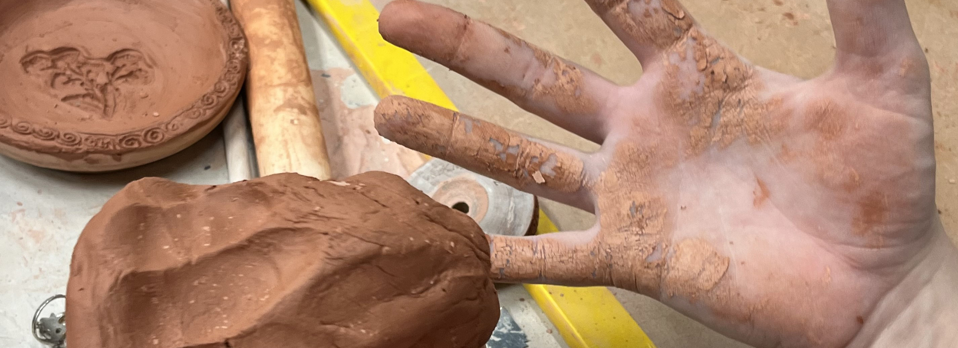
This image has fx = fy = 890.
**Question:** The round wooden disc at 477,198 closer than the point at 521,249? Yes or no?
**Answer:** No.

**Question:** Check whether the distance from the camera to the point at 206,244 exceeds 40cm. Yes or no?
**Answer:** No.

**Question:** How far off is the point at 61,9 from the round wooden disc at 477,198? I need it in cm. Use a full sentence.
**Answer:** The real-world distance between the round wooden disc at 477,198 and the point at 61,9 is approximately 22.7cm.

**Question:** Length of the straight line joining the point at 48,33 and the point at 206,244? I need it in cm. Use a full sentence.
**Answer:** A straight line from the point at 48,33 to the point at 206,244 would be 24.1cm long.

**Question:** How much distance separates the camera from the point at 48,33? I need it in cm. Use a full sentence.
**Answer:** Measured from the camera, the point at 48,33 is 42.3cm away.

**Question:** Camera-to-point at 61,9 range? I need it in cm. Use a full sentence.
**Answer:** In camera coordinates, the point at 61,9 has a depth of 43.5cm.

